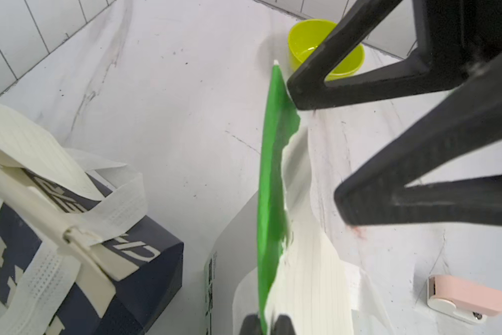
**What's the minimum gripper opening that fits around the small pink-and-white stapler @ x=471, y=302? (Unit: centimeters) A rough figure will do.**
That'd be about 4 centimeters.

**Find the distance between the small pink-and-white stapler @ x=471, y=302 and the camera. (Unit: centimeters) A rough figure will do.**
The depth is 33 centimeters.

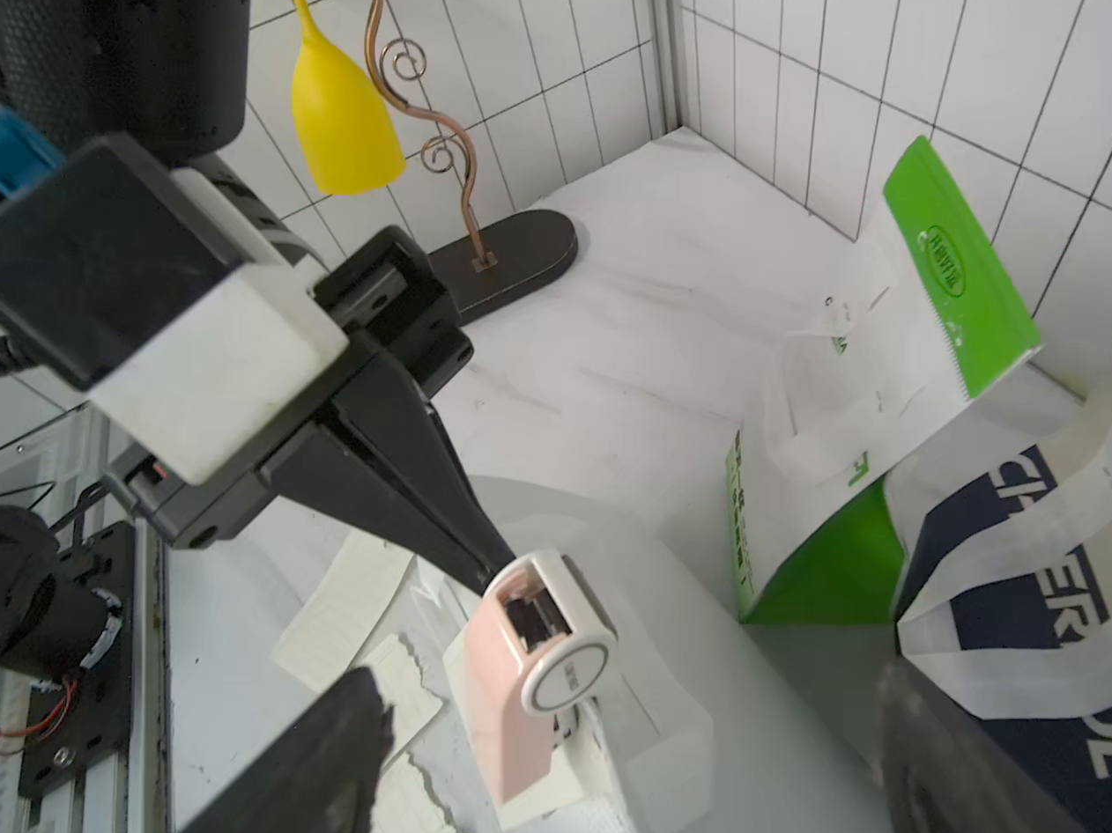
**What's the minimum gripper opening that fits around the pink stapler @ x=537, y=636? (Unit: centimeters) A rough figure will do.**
That'd be about 3 centimeters.

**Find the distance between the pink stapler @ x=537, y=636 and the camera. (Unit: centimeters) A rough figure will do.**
The depth is 14 centimeters.

